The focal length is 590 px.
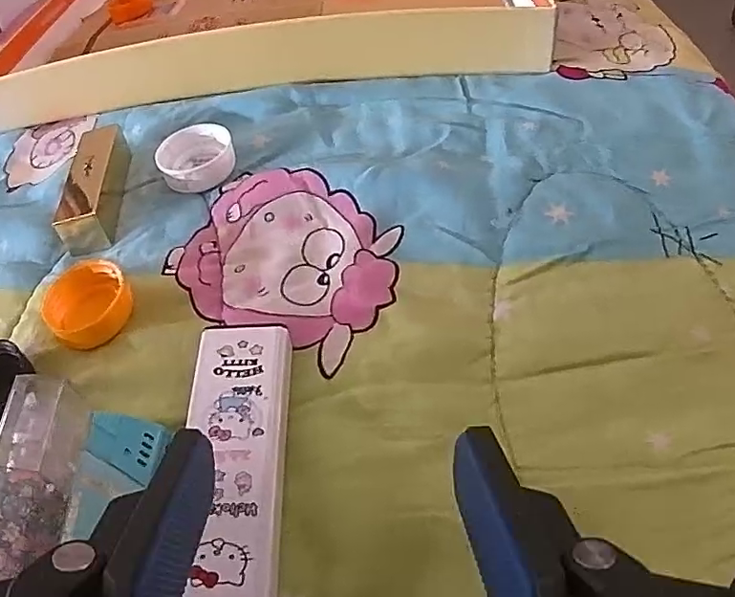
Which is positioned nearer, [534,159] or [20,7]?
[534,159]

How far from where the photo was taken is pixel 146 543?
80 mm

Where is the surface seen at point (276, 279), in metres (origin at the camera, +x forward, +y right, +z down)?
(0.185, -0.029, -0.006)

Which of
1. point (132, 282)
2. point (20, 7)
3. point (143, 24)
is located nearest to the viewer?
point (132, 282)

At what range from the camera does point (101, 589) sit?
0.070 meters

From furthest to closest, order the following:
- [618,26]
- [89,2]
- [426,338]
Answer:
[89,2]
[618,26]
[426,338]

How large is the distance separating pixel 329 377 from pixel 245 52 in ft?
0.534

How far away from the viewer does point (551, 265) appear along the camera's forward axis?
0.587ft

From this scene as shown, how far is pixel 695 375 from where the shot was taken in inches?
5.86

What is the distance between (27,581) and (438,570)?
0.090 m

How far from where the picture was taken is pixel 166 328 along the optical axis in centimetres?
17.6

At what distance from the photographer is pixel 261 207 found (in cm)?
20.5

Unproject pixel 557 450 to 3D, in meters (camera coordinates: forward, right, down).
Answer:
(0.141, 0.049, 0.038)

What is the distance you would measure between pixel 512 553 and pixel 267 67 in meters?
0.232

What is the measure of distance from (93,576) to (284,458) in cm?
7.4

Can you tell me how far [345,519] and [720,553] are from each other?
95mm

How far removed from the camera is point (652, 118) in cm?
22.6

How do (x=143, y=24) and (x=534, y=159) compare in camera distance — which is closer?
(x=534, y=159)

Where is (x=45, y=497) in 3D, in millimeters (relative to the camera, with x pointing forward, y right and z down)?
(126, -80, 50)

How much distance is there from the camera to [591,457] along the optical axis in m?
0.138

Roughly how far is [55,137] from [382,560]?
0.807ft

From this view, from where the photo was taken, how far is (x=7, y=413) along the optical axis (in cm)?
13.8

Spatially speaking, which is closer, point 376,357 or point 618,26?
point 376,357
